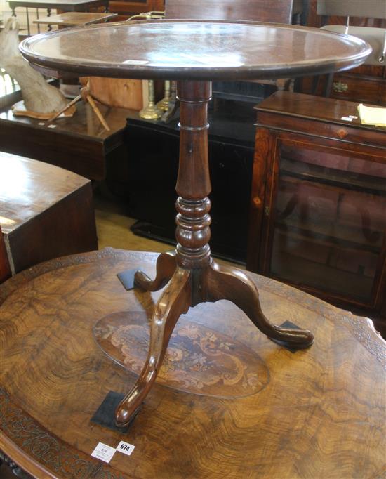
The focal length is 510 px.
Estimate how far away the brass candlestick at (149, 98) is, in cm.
231.2
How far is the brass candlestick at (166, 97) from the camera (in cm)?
238.1
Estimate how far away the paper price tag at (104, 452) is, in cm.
92.8
